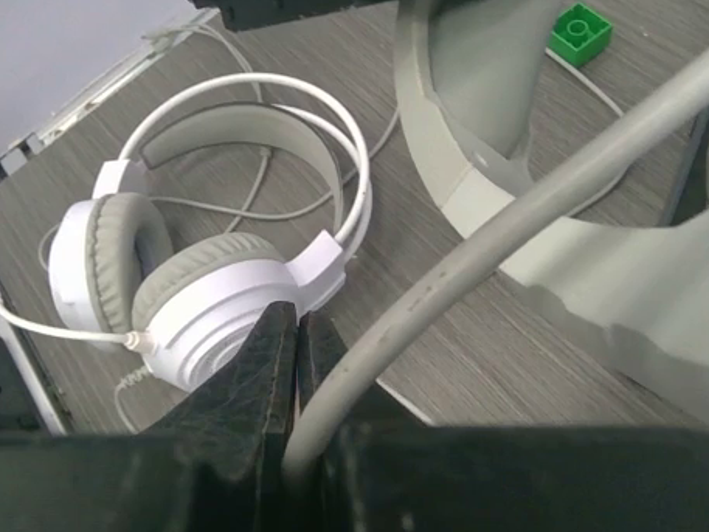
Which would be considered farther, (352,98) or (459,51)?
(352,98)

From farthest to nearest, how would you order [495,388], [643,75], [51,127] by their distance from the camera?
1. [51,127]
2. [643,75]
3. [495,388]

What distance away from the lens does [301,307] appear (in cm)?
40.0

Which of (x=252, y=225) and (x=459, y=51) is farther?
(x=252, y=225)

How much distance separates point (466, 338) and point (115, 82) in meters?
0.385

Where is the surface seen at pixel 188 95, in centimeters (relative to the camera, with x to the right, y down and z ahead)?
(-11.9, -12.2, 46.8)

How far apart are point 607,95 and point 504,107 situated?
14.05 inches

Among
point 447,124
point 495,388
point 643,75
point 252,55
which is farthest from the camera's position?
point 252,55

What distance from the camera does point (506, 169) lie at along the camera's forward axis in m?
0.127

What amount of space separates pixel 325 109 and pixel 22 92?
0.304m

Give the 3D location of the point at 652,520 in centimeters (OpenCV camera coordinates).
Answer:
(1.4, 1.2, 3.3)

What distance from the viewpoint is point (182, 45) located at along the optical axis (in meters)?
0.568

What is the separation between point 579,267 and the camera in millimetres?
89

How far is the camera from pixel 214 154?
509mm

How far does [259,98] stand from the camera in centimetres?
50.5

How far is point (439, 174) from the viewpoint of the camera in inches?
4.57

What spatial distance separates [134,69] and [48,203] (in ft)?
0.482

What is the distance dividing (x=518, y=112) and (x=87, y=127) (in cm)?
49.2

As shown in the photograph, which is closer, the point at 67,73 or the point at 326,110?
the point at 326,110

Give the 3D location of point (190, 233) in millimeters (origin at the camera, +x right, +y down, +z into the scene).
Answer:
(-121, -24, 487)

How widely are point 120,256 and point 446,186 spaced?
30.0 centimetres

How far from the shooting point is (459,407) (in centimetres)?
39.8

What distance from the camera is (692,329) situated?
0.245ft
